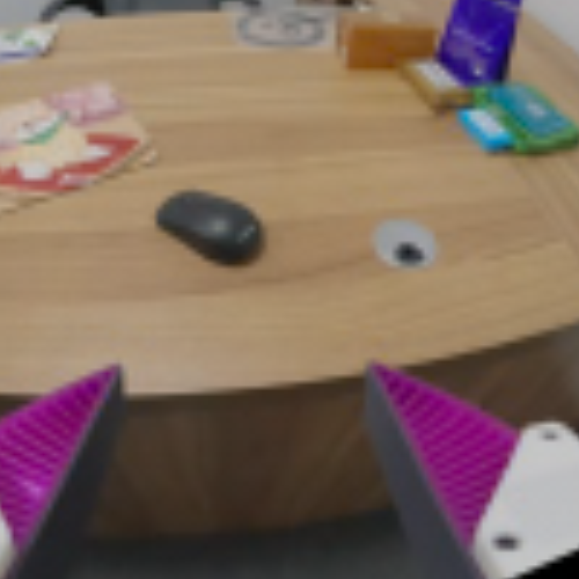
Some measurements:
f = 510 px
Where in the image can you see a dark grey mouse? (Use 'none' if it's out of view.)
(211, 228)
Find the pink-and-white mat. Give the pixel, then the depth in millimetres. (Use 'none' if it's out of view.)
(37, 141), 549 mm
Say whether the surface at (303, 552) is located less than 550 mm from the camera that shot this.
no
